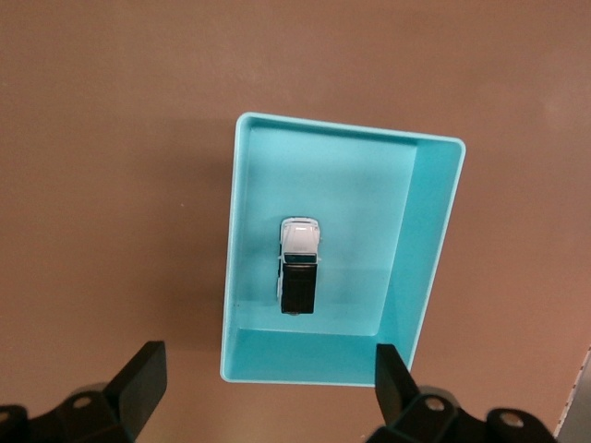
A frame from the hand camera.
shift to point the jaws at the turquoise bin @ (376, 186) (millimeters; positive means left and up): -120, 71
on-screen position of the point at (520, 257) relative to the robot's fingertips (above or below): above
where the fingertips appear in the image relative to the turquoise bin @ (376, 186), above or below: below
